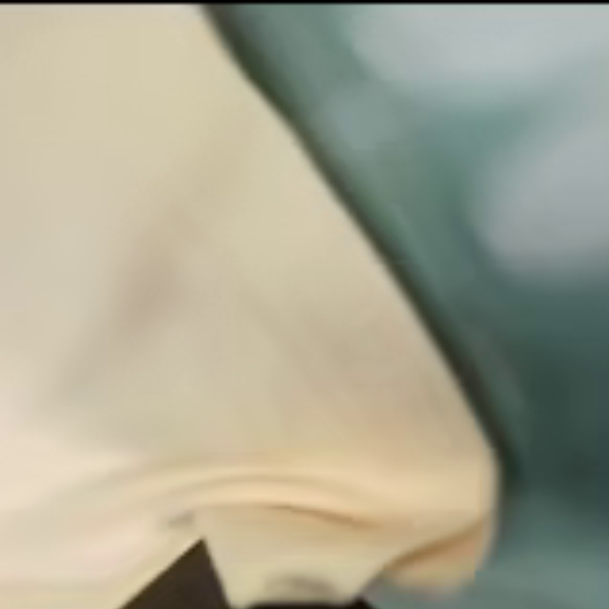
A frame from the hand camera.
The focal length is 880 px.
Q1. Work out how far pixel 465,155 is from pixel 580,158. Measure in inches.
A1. 0.5

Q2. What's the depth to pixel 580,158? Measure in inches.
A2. 3.8

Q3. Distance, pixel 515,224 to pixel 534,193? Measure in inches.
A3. 0.2

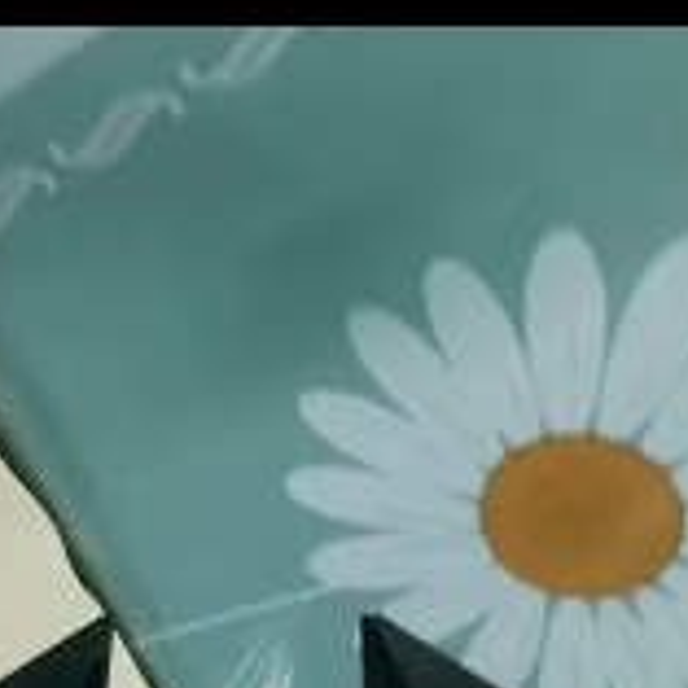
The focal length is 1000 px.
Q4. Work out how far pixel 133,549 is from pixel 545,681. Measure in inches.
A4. 3.9

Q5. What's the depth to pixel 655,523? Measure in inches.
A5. 7.7

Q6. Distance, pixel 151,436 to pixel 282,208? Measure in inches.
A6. 2.5

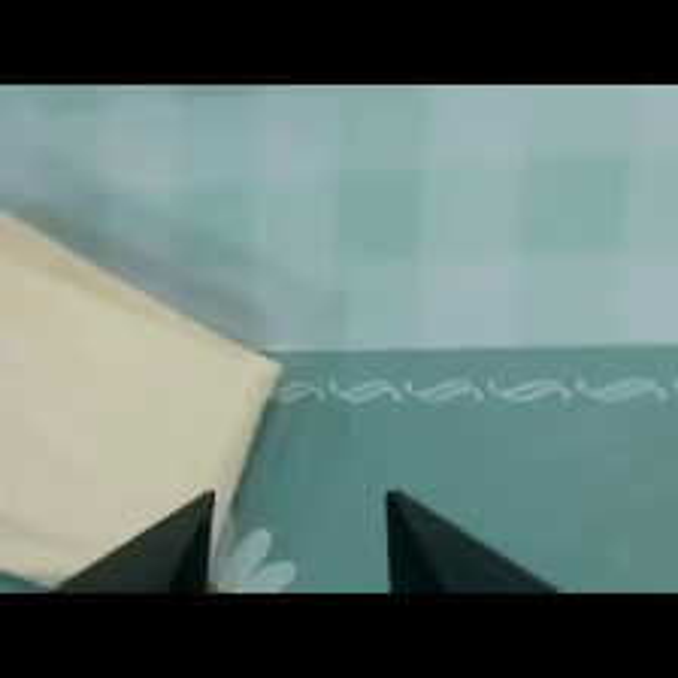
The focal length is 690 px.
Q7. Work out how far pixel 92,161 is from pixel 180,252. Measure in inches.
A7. 2.7

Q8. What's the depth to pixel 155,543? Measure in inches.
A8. 6.0

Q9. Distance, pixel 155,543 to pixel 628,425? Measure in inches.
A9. 8.1

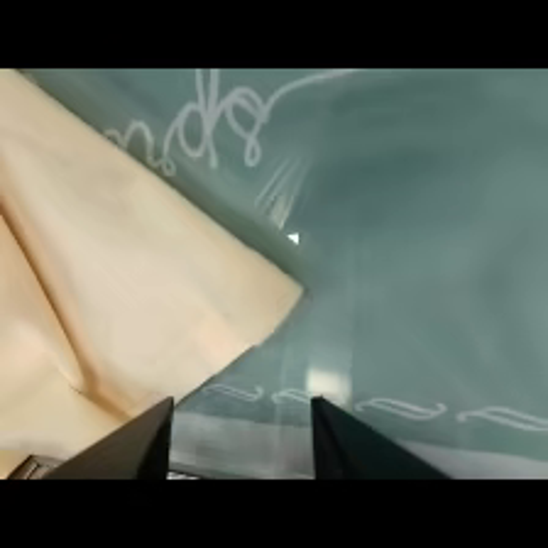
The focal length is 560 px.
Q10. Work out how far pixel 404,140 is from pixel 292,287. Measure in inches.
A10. 2.6

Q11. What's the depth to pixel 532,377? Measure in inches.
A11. 6.8

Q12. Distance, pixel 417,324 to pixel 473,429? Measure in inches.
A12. 2.0

